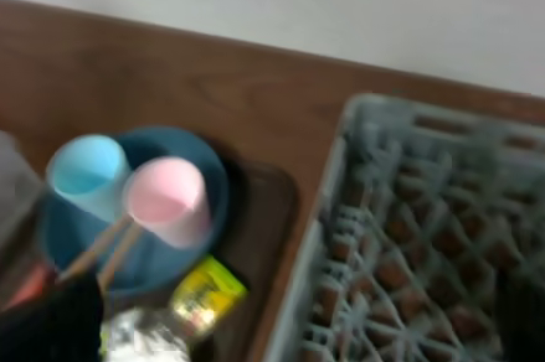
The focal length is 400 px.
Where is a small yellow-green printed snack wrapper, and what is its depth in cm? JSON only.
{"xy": [209, 293], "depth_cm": 41.8}
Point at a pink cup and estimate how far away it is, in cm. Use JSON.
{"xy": [166, 207], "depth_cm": 42.0}
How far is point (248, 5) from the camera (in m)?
0.588
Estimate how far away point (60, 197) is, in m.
0.458
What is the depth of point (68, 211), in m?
0.463
